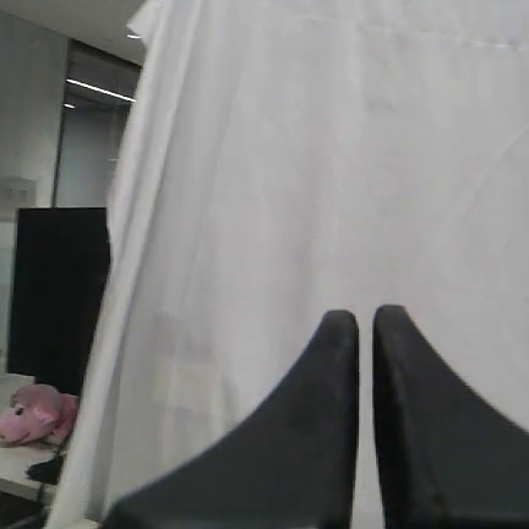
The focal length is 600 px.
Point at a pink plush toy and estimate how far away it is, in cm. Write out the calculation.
Location: (42, 413)
Opposite edges: (36, 385), (36, 438)
Size in pixels = 438 - 385 = 53 px
Real size ~ 11.6 cm
Depth = focal length * real size / size in pixels = 600 * 11.6 / 53 = 131.3 cm
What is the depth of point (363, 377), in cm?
85.5
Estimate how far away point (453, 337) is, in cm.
80.8
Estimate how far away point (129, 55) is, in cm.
559.2
